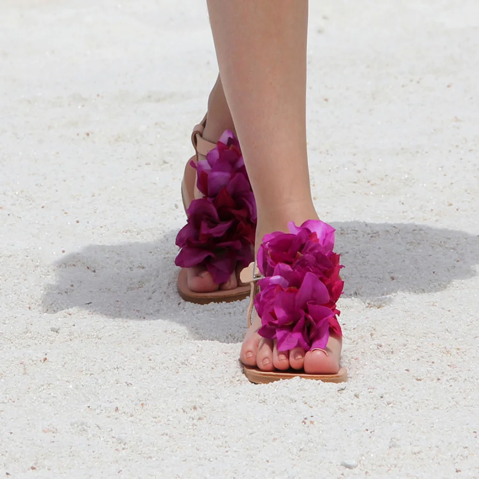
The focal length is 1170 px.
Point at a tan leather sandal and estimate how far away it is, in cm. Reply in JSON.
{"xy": [216, 217], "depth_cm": 117.5}
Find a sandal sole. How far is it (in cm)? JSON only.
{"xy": [289, 375], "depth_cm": 97.4}
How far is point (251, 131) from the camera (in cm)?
101.1
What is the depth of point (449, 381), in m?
0.970
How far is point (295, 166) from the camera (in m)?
1.014
